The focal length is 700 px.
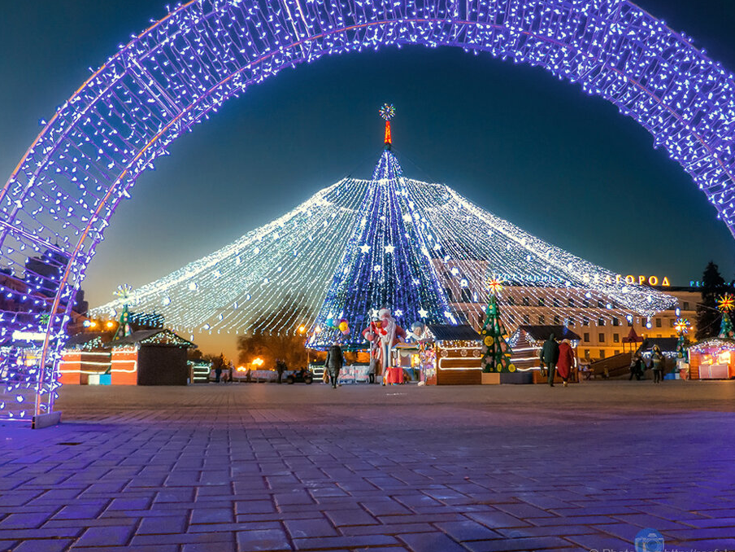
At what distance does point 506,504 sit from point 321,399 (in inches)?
454

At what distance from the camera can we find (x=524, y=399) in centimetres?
1402

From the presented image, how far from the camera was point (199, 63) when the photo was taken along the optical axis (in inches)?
322

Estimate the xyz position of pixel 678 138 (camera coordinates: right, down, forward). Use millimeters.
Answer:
(4092, -1812, 9135)

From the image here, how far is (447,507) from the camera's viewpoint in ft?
10.9

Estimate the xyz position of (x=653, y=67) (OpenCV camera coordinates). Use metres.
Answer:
(3.67, -2.67, 8.92)

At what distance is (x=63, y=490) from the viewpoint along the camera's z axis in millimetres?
3803

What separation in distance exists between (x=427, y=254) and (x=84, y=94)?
24.3m

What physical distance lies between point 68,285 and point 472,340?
21111 millimetres

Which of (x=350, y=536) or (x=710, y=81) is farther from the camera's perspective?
(x=710, y=81)

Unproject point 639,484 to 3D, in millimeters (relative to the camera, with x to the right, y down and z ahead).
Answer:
(1542, 1178, 3960)

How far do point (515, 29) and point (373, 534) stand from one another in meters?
7.53

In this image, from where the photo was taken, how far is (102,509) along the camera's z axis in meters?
3.32

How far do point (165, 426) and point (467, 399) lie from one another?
7666 millimetres

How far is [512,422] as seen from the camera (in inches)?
328

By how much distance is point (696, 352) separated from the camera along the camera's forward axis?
38.8 m

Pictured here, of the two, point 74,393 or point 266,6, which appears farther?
point 74,393

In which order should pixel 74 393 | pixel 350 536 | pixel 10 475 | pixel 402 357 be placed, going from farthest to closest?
pixel 402 357, pixel 74 393, pixel 10 475, pixel 350 536

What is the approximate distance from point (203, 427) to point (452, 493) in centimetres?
470

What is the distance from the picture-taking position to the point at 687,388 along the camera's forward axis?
67.2ft

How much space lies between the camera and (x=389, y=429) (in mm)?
7509

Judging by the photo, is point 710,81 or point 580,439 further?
point 710,81

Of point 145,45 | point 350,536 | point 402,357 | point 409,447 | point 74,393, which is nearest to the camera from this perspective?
point 350,536
